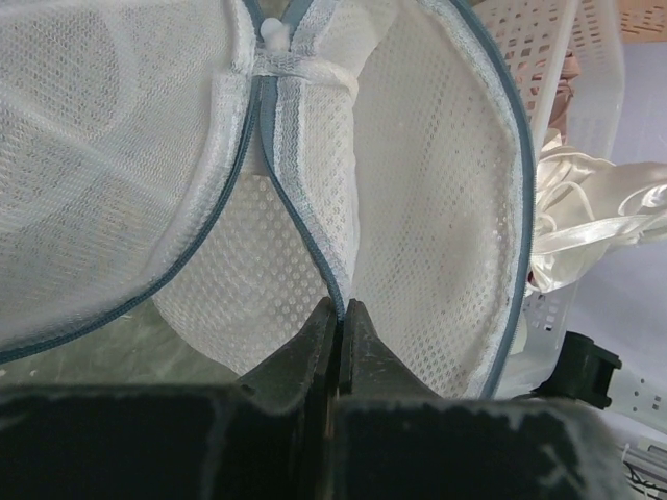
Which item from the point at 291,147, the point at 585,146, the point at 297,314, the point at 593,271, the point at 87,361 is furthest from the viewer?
the point at 593,271

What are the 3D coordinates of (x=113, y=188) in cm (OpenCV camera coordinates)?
(-8.5, -2.4, 17.9)

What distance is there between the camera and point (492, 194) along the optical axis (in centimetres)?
19.1

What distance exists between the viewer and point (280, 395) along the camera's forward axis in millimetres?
73

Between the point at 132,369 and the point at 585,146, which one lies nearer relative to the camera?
the point at 132,369

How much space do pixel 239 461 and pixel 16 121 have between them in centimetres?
17.4

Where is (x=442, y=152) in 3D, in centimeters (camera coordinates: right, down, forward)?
(4.8, -4.3, 19.5)

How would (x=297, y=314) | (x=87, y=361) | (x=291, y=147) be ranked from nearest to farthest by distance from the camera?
(x=291, y=147) → (x=297, y=314) → (x=87, y=361)

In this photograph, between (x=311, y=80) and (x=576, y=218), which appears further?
(x=576, y=218)

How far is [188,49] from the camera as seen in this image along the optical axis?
16.2cm

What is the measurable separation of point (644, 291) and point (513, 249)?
680 mm

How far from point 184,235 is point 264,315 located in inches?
1.76

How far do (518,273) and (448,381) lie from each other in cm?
5.5

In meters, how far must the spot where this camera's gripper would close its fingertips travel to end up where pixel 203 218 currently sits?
0.07

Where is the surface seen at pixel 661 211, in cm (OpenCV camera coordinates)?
(26.1, -3.0, 33.8)

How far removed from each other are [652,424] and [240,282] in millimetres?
541

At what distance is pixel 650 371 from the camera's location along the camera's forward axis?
0.72 m

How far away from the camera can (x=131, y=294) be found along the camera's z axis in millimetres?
201

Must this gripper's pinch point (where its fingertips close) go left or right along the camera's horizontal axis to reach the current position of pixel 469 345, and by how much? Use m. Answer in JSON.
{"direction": "right", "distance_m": 0.053}

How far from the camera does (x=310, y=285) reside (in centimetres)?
16.1

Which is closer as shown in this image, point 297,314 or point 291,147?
point 291,147

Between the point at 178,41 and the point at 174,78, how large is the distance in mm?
13

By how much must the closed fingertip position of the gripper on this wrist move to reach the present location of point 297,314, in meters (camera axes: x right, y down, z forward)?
(-0.017, 0.005, 0.016)

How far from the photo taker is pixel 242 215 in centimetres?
16.8

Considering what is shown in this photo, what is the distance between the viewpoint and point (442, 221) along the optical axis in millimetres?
202

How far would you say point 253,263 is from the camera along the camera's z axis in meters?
0.17

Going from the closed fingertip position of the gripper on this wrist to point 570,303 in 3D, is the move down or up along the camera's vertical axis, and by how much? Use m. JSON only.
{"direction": "down", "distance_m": 0.042}
